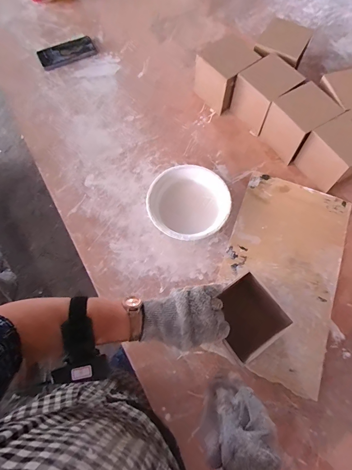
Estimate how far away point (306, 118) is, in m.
0.59
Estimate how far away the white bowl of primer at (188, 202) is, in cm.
60.5
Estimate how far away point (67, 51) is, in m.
0.79
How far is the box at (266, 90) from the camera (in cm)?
67.2
